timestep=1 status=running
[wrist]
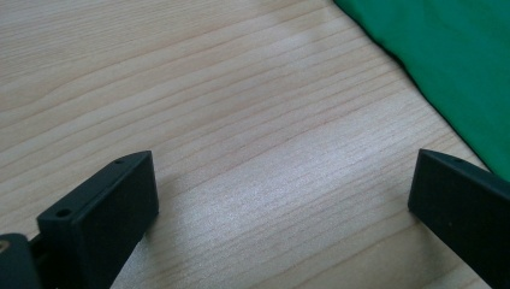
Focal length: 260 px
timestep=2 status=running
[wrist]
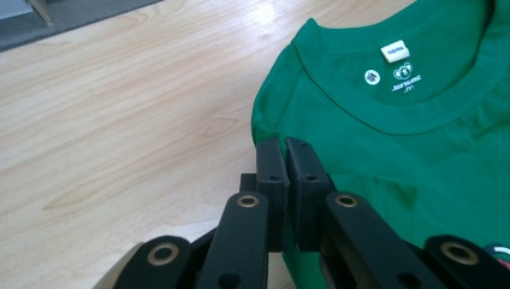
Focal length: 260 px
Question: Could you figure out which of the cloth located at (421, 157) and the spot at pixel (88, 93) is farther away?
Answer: the spot at pixel (88, 93)

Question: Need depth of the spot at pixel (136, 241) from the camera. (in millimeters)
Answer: 177 millimeters

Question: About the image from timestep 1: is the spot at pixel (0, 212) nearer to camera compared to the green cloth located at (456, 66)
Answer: yep

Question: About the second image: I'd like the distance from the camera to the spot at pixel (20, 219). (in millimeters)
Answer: 182 millimeters

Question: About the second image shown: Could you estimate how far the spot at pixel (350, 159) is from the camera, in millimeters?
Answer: 161 millimeters

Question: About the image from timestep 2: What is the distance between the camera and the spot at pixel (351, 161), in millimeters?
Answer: 161 millimeters

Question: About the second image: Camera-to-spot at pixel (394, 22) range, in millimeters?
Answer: 181 millimeters

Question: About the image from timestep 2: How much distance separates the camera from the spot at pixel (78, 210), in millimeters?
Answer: 186 millimeters

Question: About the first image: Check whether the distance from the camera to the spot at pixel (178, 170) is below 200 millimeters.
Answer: yep

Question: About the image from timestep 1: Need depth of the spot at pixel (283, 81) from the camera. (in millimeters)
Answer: 123 millimeters

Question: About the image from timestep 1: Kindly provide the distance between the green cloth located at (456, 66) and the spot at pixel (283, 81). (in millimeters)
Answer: 82 millimeters

